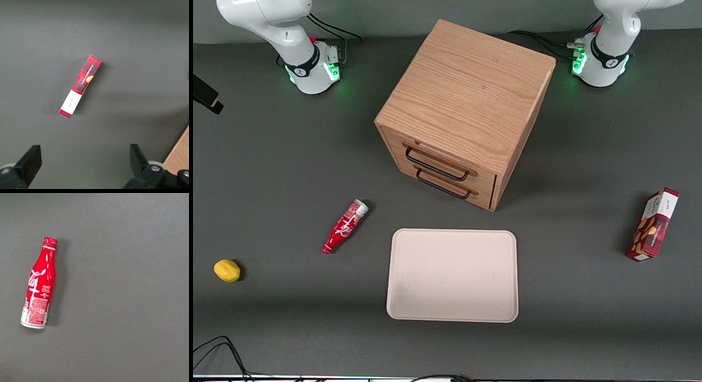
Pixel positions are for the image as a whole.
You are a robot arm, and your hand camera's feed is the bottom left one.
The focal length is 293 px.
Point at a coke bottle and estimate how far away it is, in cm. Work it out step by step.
Pixel: (38, 284)
Endpoints: (32, 327), (50, 238)
Size in pixels = √((50 − 32)² + (327 − 238)²) = 91 px
True size ≈ 18.8 cm
Depth = focal length × true size / size in pixels = 293 × 18.8 / 91 = 60.5 cm
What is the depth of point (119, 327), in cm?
64.7
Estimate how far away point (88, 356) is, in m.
0.657
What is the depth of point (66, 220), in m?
0.616
